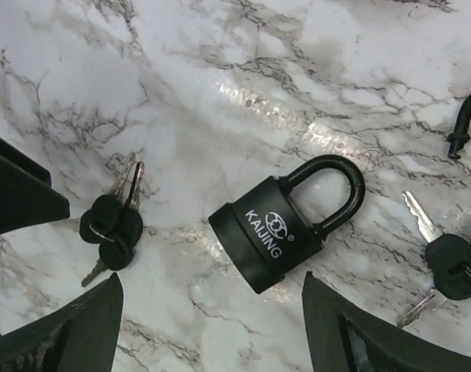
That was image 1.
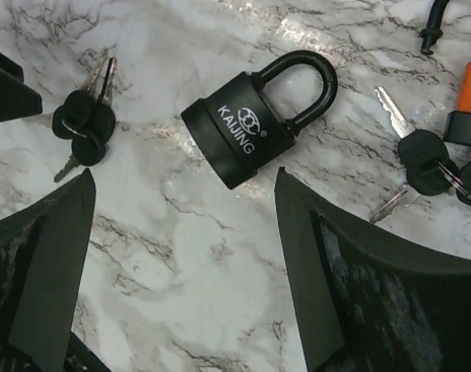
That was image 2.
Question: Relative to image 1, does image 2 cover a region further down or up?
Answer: down

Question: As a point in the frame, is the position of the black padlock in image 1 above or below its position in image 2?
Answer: below

